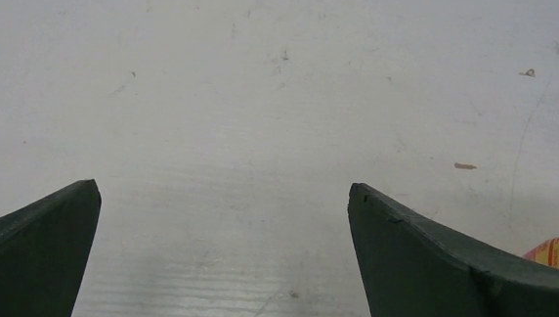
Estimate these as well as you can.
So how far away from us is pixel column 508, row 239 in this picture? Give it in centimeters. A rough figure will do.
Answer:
Close to 24 centimeters.
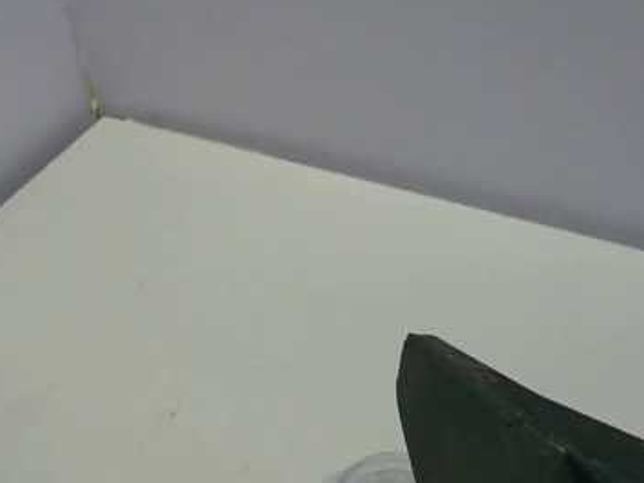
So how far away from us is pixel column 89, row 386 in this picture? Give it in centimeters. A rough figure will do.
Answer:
Close to 55 centimeters.
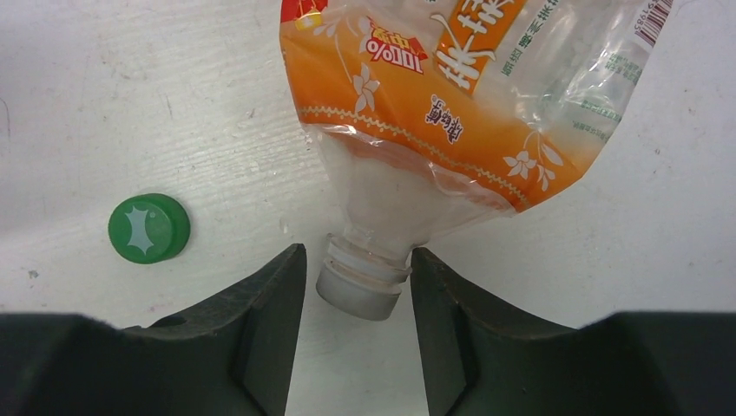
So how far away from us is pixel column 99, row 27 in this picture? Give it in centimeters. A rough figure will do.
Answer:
Close to 16 centimeters.
